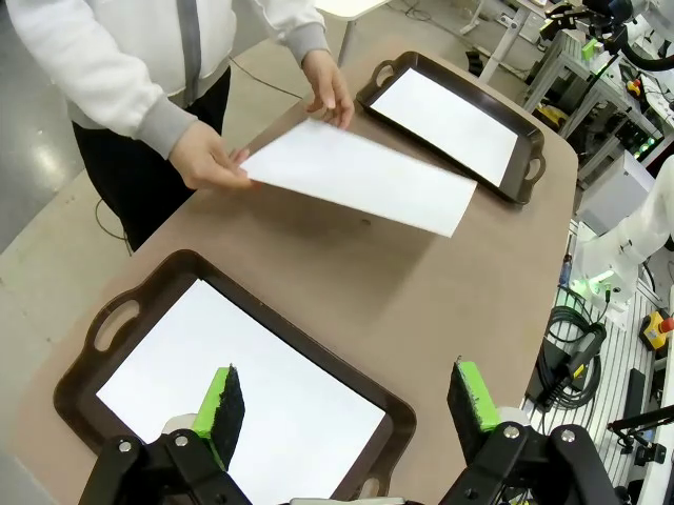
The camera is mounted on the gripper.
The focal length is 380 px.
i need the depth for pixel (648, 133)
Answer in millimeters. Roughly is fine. 1581
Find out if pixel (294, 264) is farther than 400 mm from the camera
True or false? True.
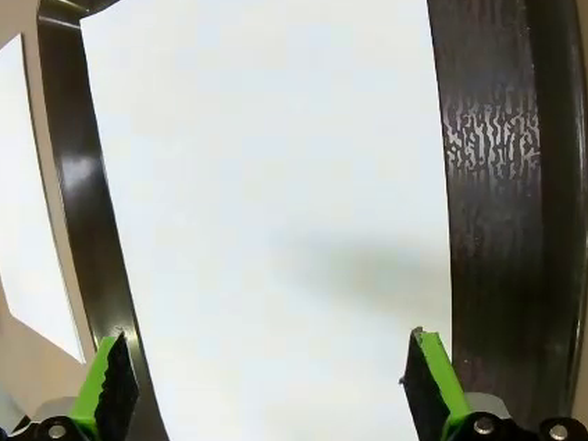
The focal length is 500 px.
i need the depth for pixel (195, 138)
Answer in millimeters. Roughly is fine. 229
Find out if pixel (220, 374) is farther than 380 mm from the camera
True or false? False.
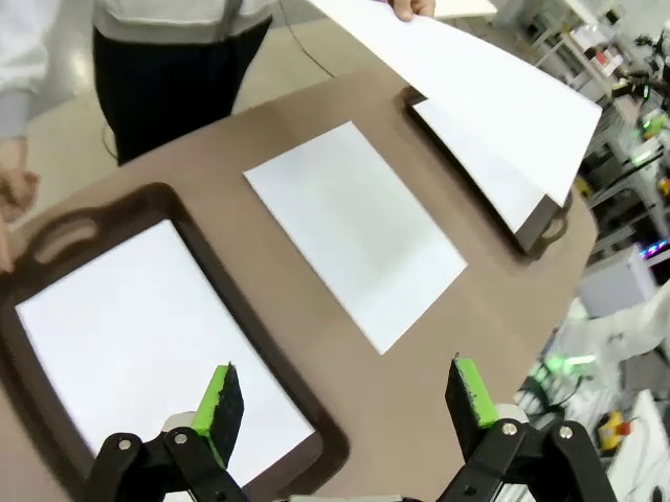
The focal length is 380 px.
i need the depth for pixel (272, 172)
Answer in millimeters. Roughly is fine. 498
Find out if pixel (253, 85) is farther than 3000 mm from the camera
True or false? False.
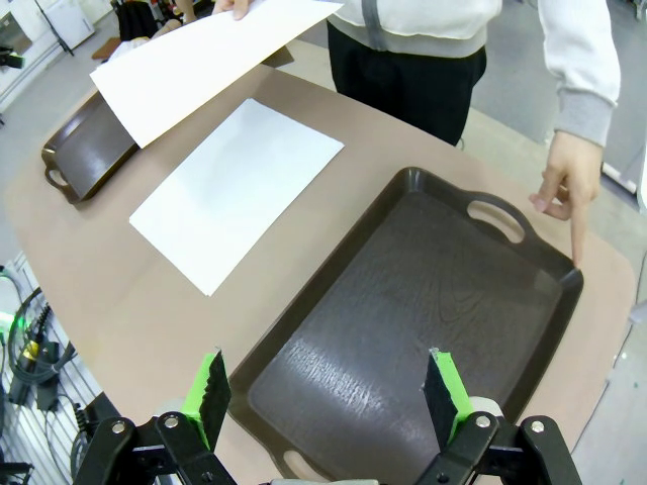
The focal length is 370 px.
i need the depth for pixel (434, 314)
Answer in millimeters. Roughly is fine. 410
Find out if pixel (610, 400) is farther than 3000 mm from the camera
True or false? False.
